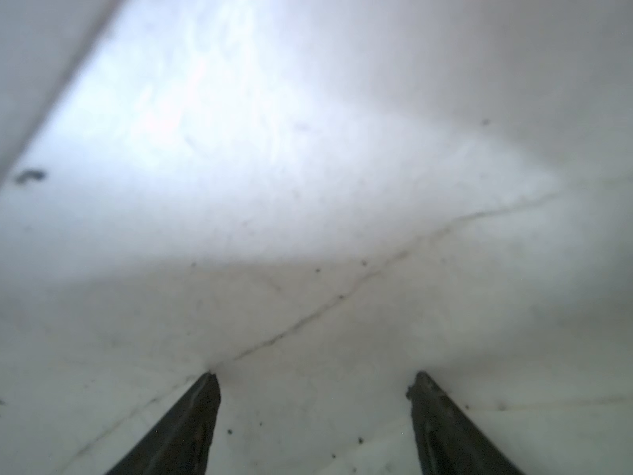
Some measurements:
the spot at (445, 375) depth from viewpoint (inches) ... 4.2
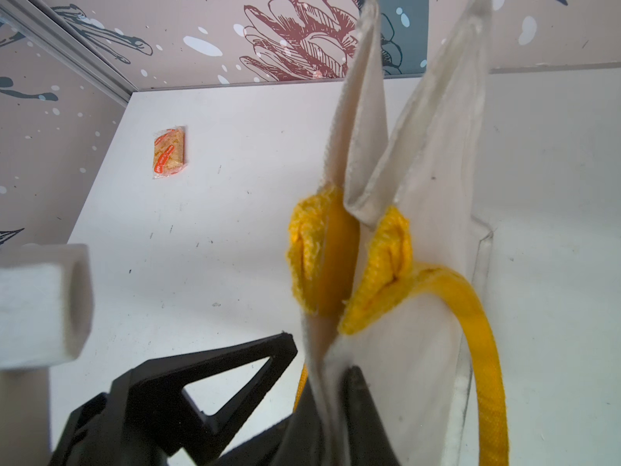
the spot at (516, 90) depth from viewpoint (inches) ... 11.5
